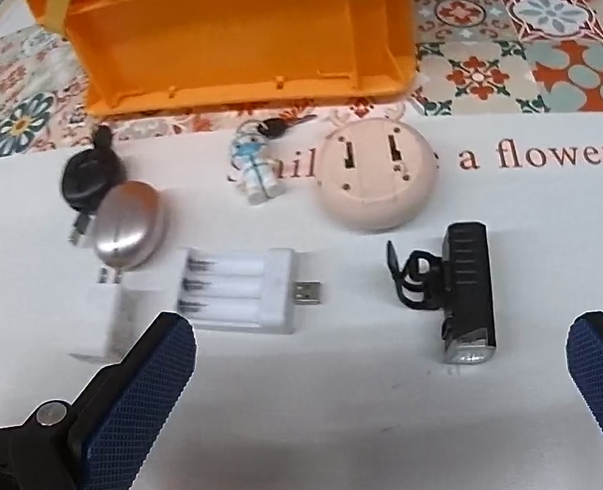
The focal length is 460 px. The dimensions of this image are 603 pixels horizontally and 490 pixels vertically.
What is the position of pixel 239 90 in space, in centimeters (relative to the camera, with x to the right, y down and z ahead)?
(-5.0, -11.8, 34.0)

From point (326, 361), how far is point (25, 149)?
0.366 metres

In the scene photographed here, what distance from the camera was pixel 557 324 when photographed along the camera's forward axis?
0.714 feet

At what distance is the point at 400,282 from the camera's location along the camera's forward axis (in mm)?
239

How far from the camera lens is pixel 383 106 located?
1.064 feet

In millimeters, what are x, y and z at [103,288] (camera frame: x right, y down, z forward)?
(-123, 29, 265)

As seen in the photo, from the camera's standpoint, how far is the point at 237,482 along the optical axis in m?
0.213

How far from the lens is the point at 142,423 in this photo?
0.312ft

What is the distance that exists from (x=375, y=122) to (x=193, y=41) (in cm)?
15.4

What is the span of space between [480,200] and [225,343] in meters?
0.175

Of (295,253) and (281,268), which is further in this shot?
(295,253)

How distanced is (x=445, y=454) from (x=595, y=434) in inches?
3.08

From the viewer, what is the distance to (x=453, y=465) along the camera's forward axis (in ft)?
0.643

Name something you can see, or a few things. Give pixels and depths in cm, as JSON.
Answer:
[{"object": "patterned runner", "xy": [565, 31], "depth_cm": 33.1}]

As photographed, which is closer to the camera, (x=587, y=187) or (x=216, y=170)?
(x=587, y=187)

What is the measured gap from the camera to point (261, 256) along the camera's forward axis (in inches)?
10.74

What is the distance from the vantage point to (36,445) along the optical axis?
0.231ft

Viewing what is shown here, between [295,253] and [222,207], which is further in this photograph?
[222,207]
